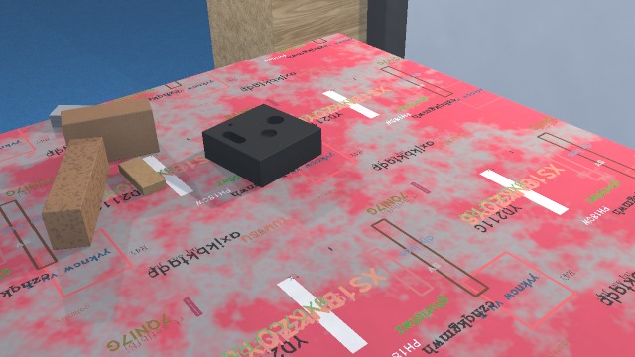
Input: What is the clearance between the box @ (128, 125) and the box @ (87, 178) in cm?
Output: approx. 1.2 cm
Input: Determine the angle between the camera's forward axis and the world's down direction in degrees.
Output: approx. 57 deg
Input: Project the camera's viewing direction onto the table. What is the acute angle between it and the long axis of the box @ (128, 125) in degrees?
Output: approx. 70 deg
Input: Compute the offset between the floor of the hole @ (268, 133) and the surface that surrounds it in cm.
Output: approx. 0.5 cm
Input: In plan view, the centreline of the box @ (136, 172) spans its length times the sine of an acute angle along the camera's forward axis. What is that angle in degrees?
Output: approx. 52 deg
